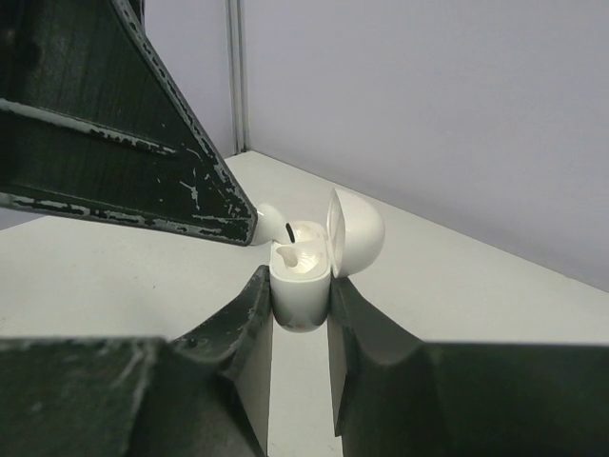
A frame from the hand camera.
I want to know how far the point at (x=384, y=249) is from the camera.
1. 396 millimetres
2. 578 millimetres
2. 578 millimetres
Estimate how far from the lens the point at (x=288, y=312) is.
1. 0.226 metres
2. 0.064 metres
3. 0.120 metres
3. 0.120 metres
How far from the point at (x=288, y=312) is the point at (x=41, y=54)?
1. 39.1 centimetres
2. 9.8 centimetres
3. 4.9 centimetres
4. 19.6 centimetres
2. 9.8 centimetres
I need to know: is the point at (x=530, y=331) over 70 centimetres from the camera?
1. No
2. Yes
1. No
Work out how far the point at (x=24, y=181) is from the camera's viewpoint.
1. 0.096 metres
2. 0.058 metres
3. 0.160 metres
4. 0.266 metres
1. 0.096 metres
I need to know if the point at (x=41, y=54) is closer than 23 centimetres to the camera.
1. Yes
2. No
1. Yes
